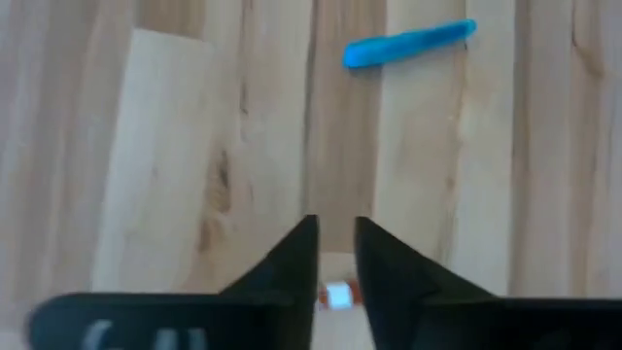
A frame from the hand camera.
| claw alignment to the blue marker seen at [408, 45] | 4.2cm right, 6.5cm up |
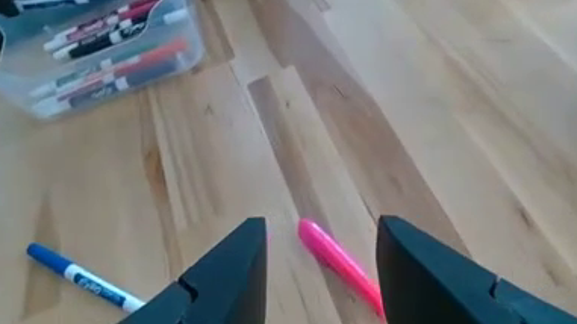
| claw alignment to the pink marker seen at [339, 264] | 2.6cm right, 11.7cm down |
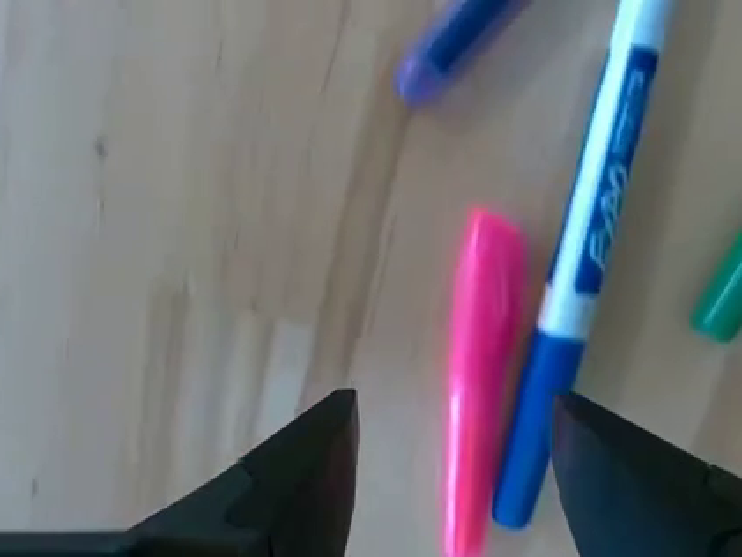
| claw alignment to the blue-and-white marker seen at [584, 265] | 2.5cm right, 2.6cm up |
